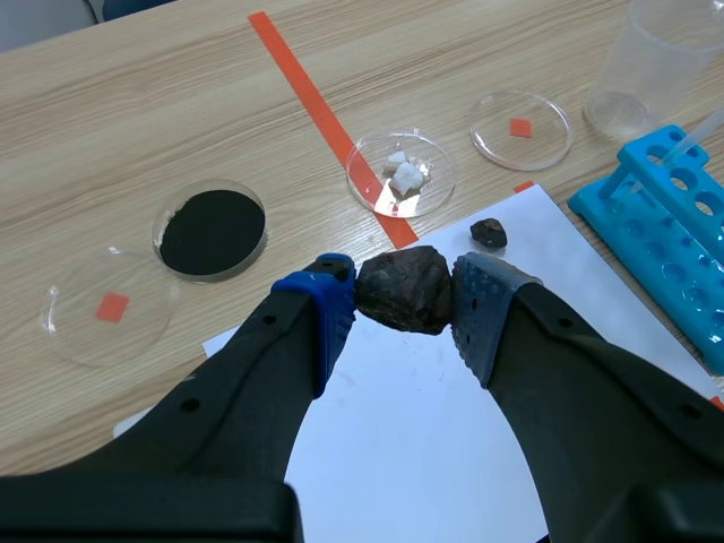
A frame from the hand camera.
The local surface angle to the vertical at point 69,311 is 90 deg.
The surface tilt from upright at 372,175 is 90 deg.
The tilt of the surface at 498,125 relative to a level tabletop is 0 deg.
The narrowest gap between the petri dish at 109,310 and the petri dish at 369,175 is 0.156 metres.
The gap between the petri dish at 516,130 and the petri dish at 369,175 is 0.031 metres.
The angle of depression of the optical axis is 63 deg.
